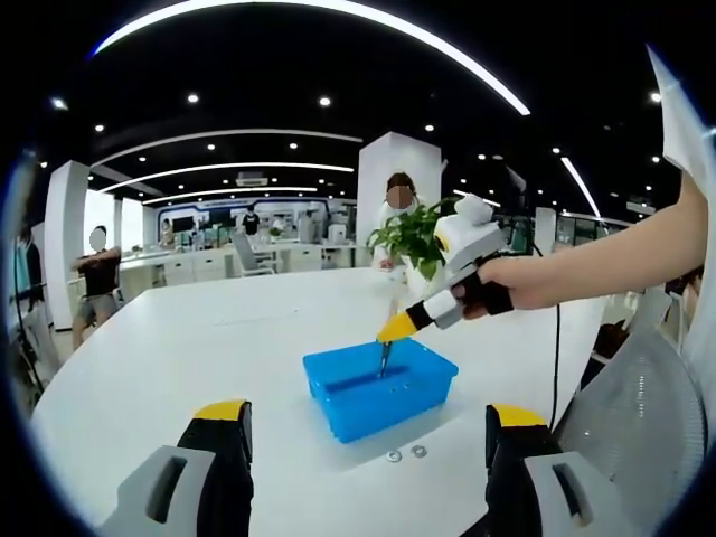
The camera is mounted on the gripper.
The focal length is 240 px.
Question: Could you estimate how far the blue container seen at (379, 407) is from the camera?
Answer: 22.1 centimetres.

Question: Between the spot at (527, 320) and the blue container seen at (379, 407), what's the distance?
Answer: 57.5 centimetres.

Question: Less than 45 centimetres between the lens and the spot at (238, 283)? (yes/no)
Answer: No.

